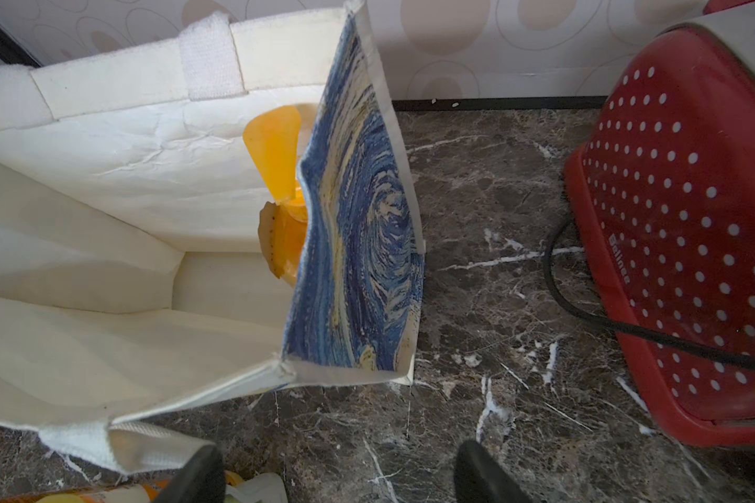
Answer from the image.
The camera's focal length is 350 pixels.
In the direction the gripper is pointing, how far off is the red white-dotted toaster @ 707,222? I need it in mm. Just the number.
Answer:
140
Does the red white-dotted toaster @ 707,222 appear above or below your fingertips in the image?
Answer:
above
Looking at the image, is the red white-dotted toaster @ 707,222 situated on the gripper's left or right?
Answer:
right
